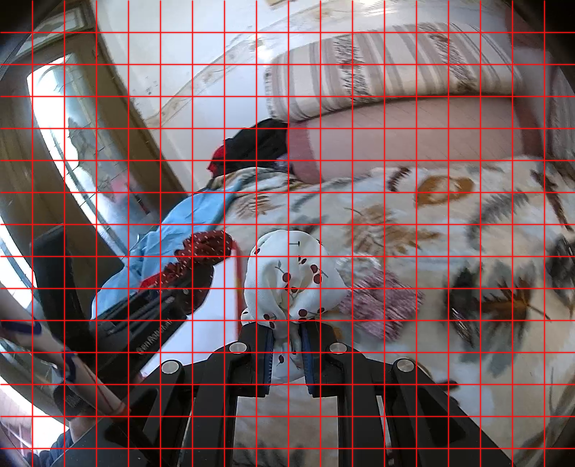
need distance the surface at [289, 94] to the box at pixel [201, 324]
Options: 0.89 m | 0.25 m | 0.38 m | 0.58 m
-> 0.58 m
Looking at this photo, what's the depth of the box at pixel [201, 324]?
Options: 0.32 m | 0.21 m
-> 0.32 m
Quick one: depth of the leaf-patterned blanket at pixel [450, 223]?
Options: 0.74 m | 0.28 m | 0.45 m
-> 0.28 m
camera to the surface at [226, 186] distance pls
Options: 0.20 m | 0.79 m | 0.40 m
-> 0.79 m
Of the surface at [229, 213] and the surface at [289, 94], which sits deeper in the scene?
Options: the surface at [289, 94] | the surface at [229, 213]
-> the surface at [229, 213]
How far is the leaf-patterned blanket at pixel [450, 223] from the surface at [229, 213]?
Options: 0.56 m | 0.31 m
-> 0.56 m
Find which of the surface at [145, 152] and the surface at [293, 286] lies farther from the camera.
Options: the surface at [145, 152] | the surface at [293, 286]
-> the surface at [145, 152]
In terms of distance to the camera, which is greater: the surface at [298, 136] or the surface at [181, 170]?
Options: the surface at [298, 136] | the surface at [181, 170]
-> the surface at [181, 170]
